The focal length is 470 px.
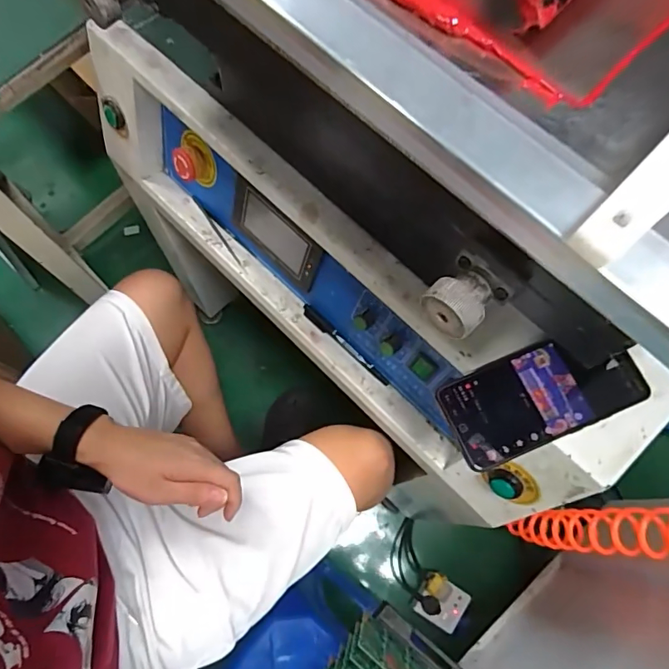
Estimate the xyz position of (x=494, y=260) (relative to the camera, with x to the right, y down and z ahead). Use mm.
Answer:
(92, -41, 295)

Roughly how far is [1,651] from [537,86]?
409mm

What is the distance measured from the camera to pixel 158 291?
73.7cm

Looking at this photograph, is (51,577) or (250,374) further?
(250,374)

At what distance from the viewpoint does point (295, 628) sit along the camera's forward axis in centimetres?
57.2

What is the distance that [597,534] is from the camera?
762 mm

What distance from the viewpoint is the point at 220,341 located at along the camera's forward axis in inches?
45.15

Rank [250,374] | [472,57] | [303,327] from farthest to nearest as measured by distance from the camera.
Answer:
[250,374] → [303,327] → [472,57]

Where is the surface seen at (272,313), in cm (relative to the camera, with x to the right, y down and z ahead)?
(-8.0, -2.4, 59.7)

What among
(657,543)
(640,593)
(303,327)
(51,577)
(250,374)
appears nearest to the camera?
(51,577)

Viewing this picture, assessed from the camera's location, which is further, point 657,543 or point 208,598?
point 657,543

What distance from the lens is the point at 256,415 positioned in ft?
3.549

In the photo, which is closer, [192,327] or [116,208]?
[192,327]

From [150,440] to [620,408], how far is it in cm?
40.9

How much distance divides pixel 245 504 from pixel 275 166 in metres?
0.368

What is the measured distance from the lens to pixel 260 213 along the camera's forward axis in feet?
2.436

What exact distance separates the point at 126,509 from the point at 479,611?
793 millimetres

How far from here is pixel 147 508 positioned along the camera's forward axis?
50.4 cm

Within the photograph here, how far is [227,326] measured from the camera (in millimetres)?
1152

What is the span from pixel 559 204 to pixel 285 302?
0.416 meters

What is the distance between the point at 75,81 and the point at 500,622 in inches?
58.41

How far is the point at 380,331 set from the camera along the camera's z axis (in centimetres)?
54.1

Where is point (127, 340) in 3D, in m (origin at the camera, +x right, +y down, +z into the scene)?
(-0.297, 0.010, 0.657)
